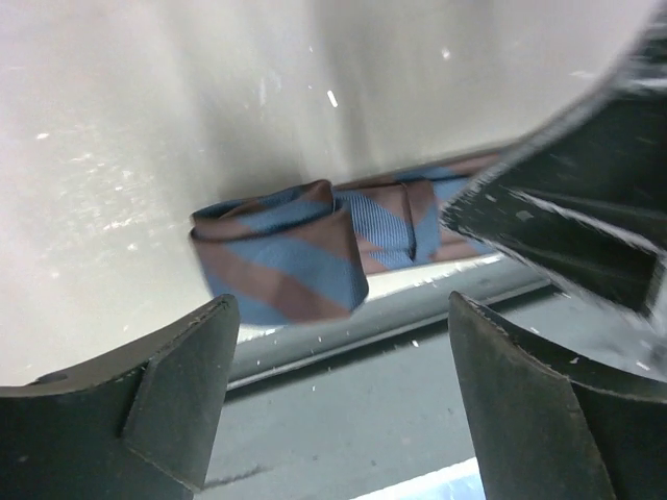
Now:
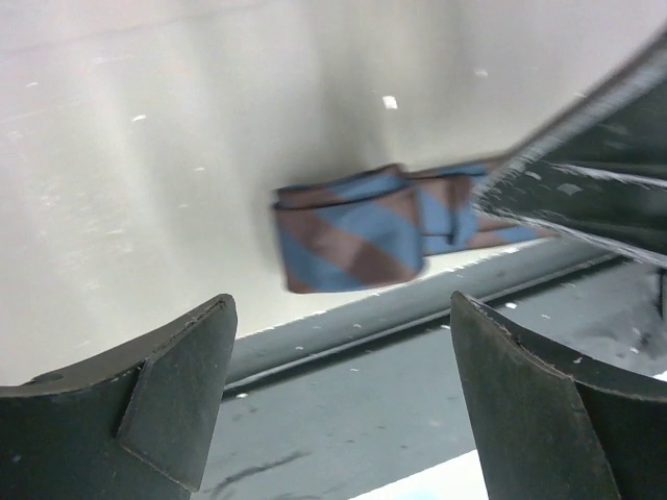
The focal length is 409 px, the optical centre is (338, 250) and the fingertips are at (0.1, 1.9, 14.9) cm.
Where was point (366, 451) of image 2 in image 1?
[333, 467]
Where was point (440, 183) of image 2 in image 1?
[395, 191]
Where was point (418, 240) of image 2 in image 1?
[356, 266]
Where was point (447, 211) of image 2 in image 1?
[405, 224]
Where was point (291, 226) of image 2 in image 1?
[209, 257]
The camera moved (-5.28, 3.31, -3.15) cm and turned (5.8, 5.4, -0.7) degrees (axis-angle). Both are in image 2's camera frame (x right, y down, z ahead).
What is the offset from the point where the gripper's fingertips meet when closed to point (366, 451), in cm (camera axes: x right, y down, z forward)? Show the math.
In image 1: (333, 467)
Lens distortion: small
With the camera's turn undone = (333, 467) rotated by (-5.8, -5.4, 0.7) degrees = (290, 525)
Parallax in x = 290 − 366 = -76 px
Pixels from centre = 290 − 338 = -48 px
Depth = (focal length × move right − pixels from centre × move ahead) / parallax = (409 × (-5.28) − (-48) × (-3.15)) / (-76) = (-2159.52 − 151.2) / (-76) = -2310.72 / (-76) = 30.4 cm
Right of the camera ≈ 2.1 cm
Down from the camera ≈ 15.1 cm
From the fingertips = (right, down, depth) − fingertips = (2.1, 15.1, 30.4) − (0.1, 1.9, 14.9) = (2.0, 13.2, 15.5) cm
Is that point where the fingertips would close? no
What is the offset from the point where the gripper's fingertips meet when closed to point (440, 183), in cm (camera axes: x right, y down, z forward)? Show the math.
In image 1: (395, 191)
Lens distortion: small
With the camera's turn undone = (395, 191) rotated by (-5.8, -5.4, 0.7) degrees = (356, 234)
Parallax in x = 356 − 440 = -84 px
Pixels from centre = 356 − 338 = 18 px
Depth = (focal length × move right − pixels from centre × move ahead) / parallax = (409 × (-5.28) − 18 × (-3.15)) / (-84) = (-2159.52 − (-56.7)) / (-84) = -2102.82 / (-84) = 25.0 cm
Right of the camera = (x − centre x) × depth / focal length = (440 − 338) × 25.0 / 409 = 6.2 cm
Down from the camera = (y − centre y) × depth / focal length = (183 − 250) × 25.0 / 409 = -4.1 cm
From the fingertips = (right, down, depth) − fingertips = (6.2, -4.1, 25.0) − (0.1, 1.9, 14.9) = (6.1, -6.0, 10.1) cm
Is that point where the fingertips would close? no
